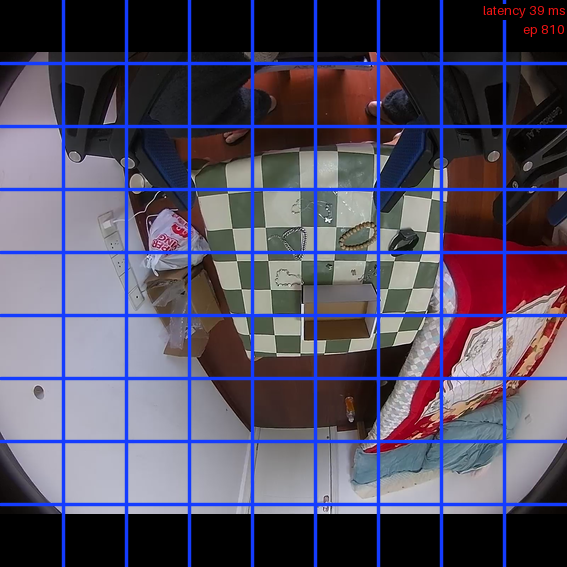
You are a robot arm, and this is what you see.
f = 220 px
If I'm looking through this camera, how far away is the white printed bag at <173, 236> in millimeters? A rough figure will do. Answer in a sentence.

The white printed bag at <173, 236> is at a depth of 800mm.

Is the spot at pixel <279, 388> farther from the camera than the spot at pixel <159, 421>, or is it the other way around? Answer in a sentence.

For the spot at pixel <279, 388> versus the spot at pixel <159, 421>, the deeper object is the spot at pixel <279, 388>.

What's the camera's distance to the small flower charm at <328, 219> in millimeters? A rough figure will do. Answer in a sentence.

The range from the camera to the small flower charm at <328, 219> is 445mm.

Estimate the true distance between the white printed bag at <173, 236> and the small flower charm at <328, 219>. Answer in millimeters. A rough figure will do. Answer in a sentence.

The Euclidean distance from the white printed bag at <173, 236> to the small flower charm at <328, 219> measures 649mm.

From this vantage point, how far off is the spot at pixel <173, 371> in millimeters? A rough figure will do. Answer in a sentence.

The distance from the camera to the spot at pixel <173, 371> is 1018mm.

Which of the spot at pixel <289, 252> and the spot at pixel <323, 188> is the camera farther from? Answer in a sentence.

Comparing how far the spot at pixel <289, 252> and the spot at pixel <323, 188> are from the camera, the farther is the spot at pixel <289, 252>.

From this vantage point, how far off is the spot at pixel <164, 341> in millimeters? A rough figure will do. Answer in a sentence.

The camera is separated from the spot at pixel <164, 341> by 1001mm.

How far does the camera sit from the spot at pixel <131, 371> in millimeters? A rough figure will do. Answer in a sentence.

The camera is separated from the spot at pixel <131, 371> by 711mm.

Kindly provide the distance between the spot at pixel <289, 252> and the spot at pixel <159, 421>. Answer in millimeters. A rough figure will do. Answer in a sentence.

The direct distance between the spot at pixel <289, 252> and the spot at pixel <159, 421> works out to 1074mm.

